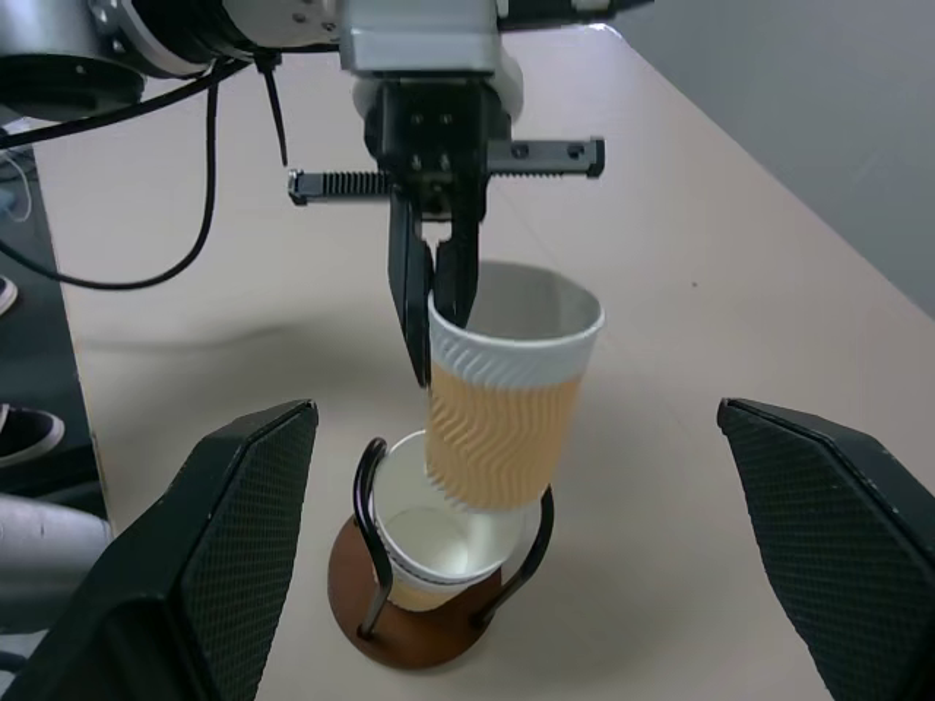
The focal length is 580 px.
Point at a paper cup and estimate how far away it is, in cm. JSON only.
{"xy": [507, 371], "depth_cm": 18.8}
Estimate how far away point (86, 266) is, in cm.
43.6
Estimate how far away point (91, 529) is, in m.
0.531
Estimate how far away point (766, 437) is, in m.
0.090
